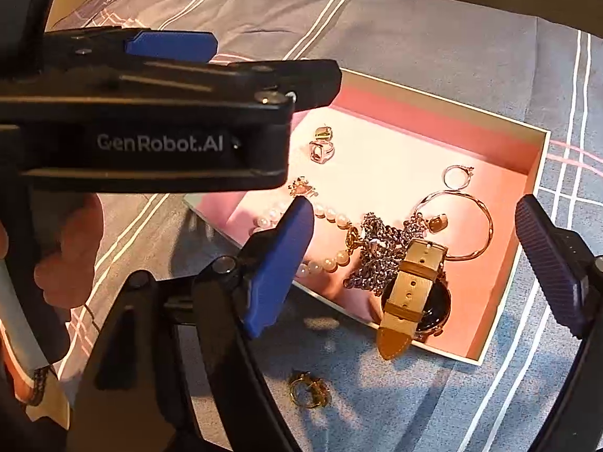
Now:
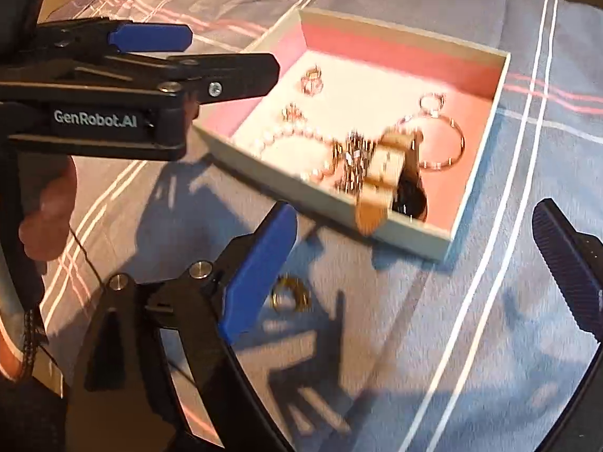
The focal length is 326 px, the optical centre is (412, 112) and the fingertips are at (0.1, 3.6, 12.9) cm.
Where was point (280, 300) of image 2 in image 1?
[297, 394]
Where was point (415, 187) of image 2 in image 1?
[439, 287]
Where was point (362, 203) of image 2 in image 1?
[386, 331]
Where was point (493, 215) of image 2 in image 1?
[520, 311]
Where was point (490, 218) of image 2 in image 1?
[517, 314]
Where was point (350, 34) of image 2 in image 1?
[366, 93]
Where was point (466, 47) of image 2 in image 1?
[500, 118]
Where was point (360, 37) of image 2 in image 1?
[377, 97]
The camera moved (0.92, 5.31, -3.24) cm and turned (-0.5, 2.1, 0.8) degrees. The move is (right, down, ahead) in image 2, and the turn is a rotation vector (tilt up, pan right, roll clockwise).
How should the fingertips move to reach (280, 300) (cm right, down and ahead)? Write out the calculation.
In image 1: (297, 394)
Lens distortion: too large to triangulate
Depth by eye: about 15.9 cm
Right of the camera: about -7.9 cm
Down from the camera: about 11.2 cm
From the fingertips = (right, down, depth) - fingertips = (-7.9, 11.2, 15.9) - (0.1, 3.6, 12.9) = (-8.0, 7.6, 3.0) cm
Between the fingers? no
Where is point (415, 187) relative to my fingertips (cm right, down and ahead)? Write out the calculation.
In image 1: (439, 287)
Lens distortion: too large to triangulate
Depth by eye: about 19.7 cm
Right of the camera = (x - centre x) * depth / focal length = (415 - 412) * 19.7 / 326 = 0.2 cm
Down from the camera = (y - centre y) * depth / focal length = (187 - 112) * 19.7 / 326 = 4.5 cm
From the fingertips = (right, down, depth) - fingertips = (0.2, 4.5, 19.7) - (0.1, 3.6, 12.9) = (0.1, 0.9, 6.8) cm
Between the fingers? no
